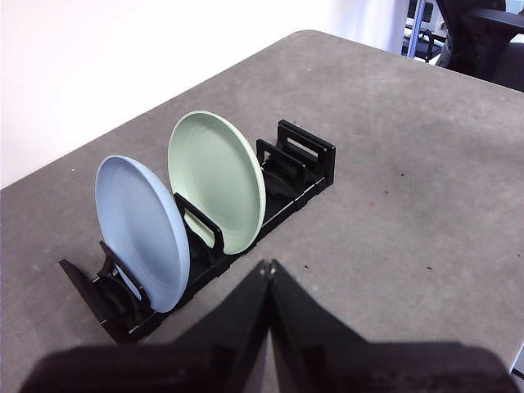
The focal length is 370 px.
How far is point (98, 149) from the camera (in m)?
0.731
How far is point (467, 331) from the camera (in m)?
0.439
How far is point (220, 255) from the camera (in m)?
0.512
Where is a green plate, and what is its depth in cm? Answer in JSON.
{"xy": [217, 181], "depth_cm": 53.0}
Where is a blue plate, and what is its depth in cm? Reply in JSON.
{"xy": [141, 232], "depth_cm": 50.8}
